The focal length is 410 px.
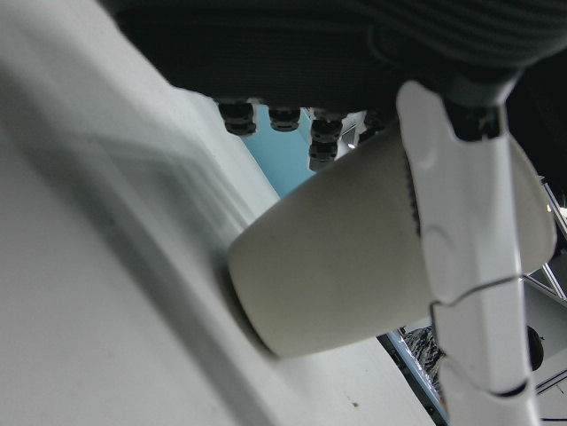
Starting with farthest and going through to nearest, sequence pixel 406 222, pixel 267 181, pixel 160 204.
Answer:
pixel 267 181, pixel 160 204, pixel 406 222

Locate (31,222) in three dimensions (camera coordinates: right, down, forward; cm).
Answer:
(-5.3, 0.2, 8.5)

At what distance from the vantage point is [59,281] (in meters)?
0.082

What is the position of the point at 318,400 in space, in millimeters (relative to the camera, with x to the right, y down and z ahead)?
(15, 85, 183)

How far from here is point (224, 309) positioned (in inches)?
5.85

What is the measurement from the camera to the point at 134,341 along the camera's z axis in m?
0.092

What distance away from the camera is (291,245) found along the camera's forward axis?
0.138 metres

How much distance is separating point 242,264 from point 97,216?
57 mm

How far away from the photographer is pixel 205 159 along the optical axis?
268mm

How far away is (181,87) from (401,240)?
0.074 metres

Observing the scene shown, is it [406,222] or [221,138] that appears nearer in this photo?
[406,222]

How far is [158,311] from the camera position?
0.356 feet

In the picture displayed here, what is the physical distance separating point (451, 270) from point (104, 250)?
3.20 inches

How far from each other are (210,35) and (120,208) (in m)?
0.067

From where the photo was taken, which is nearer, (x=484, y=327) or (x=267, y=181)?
(x=484, y=327)

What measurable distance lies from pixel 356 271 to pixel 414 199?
0.046 metres

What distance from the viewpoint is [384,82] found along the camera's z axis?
0.283 feet

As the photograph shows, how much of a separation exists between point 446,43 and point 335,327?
10.2 centimetres

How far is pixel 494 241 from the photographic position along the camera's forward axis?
77 millimetres

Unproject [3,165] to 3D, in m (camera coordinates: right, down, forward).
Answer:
(-0.060, -0.010, 0.087)

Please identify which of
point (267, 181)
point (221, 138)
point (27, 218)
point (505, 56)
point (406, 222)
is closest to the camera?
point (505, 56)

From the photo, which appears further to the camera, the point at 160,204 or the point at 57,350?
the point at 160,204

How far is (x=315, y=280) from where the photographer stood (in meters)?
0.134
